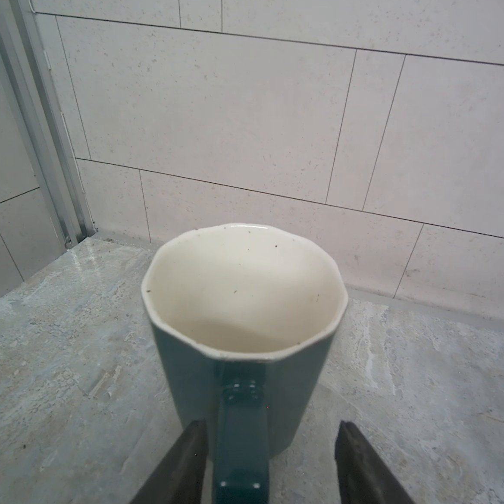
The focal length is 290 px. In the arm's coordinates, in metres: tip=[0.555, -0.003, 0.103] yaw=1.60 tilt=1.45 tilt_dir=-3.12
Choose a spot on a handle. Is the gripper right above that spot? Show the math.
Handle: pixel (242, 445)
Spot straight below the gripper: (267, 436)
Offset right in the image ~ -0.007 m
Offset up in the image ~ -0.008 m
Image right, in the arm's axes = (cos(yaw), sin(yaw)) = (cos(1.60), sin(1.60)) = (-0.029, 1.000)
Image up, in the arm's axes = (-sin(yaw), cos(yaw)) = (-1.000, -0.029)
Move = offset right * image right + offset up * image up = -0.007 * (-0.029, 1.000) + (-0.008) * (-1.000, -0.029) = (0.008, -0.007) m
Goal = tip + move = (0.555, -0.003) + (0.008, -0.007) = (0.563, -0.010) m
Length of the move = sqrt(0.008**2 + (-0.007)**2) = 0.011 m
Lined up (within 0.02 m)? 0.011 < 0.02, so yes
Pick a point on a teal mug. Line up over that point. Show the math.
Teal mug: pixel (242, 289)
Spot straight below the gripper: (267, 436)
Offset right in the image ~ -0.014 m
Offset up in the image ~ 0.085 m
Image right, in the arm's axes = (cos(yaw), sin(yaw)) = (cos(1.60), sin(1.60)) = (-0.029, 1.000)
Image up, in the arm's axes = (-sin(yaw), cos(yaw)) = (-1.000, -0.029)
Move = offset right * image right + offset up * image up = -0.014 * (-0.029, 1.000) + 0.085 * (-1.000, -0.029) = (-0.085, -0.016) m
Goal = tip + move = (0.555, -0.003) + (-0.085, -0.016) = (0.470, -0.019) m
Length of the move = sqrt((-0.085)**2 + (-0.016)**2) = 0.086 m
Lined up before moving (within 0.02 m)? 0.086 >= 0.02, so no
